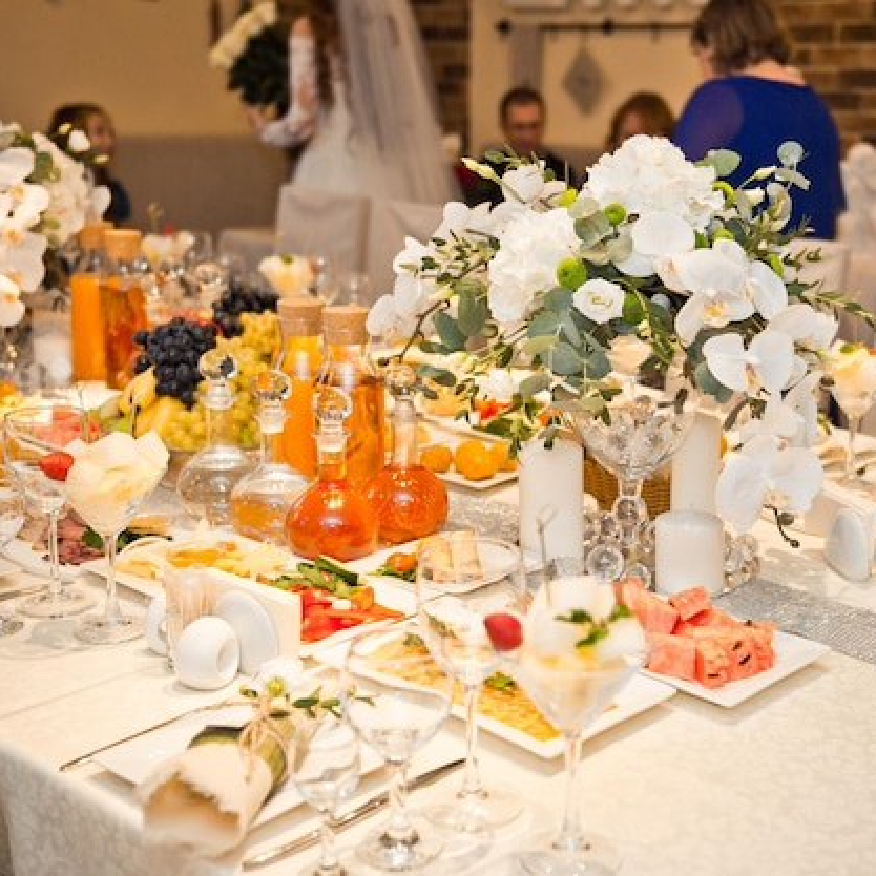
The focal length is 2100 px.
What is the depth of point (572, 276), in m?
1.794
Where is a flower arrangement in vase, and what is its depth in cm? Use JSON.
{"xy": [641, 290], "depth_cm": 186.1}
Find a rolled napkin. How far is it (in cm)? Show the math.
Pixel: (230, 767)
Edge pixels: (164, 843), (301, 664)
Size in the image = √((301 − 164)² + (843 − 664)²) = 225 px
Actual size ≈ 15.7 cm
Distance from the camera = focal length × actual size / size in the image = 2100 × 15.7 / 225 = 146.5 cm
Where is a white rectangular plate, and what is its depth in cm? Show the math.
Pixel: (610, 717)
Edge pixels: (316, 658), (664, 700)
Size in the image = √((664 − 316)² + (700 − 658)²) = 351 px
Actual size ≈ 27.9 cm
Distance from the camera = focal length × actual size / size in the image = 2100 × 27.9 / 351 = 166.9 cm
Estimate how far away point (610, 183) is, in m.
1.821
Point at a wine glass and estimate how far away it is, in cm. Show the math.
Pixel: (469, 654)
Edge pixels: (465, 538), (475, 830)
Size in the image = √((475 − 465)² + (830 − 538)²) = 292 px
Actual size ≈ 21.2 cm
Distance from the camera = focal length × actual size / size in the image = 2100 × 21.2 / 292 = 152.5 cm
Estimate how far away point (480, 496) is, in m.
2.239
